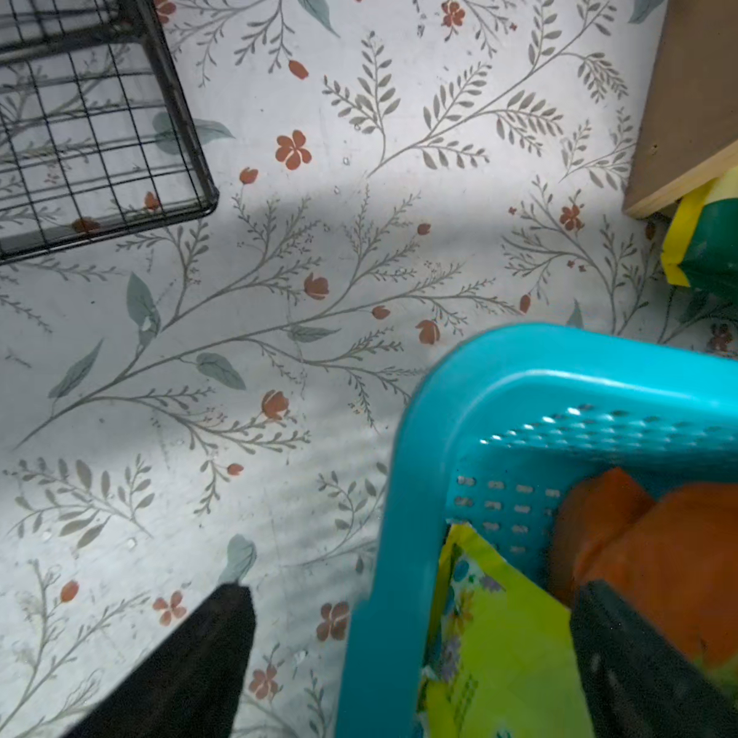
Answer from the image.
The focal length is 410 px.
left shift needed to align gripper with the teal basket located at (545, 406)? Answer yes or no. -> no
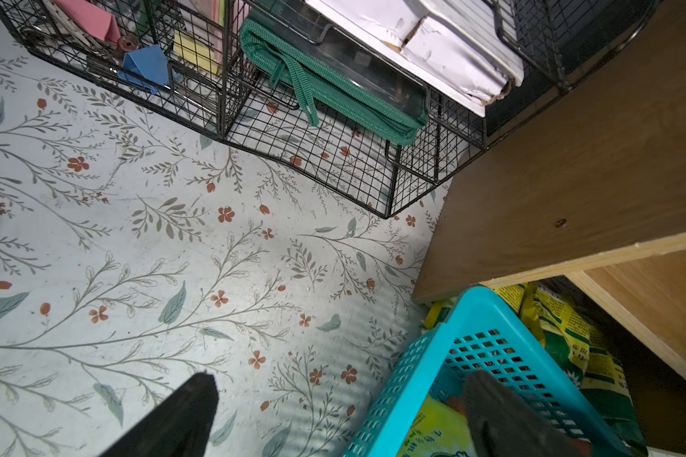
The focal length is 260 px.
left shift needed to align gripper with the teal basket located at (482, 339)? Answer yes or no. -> no
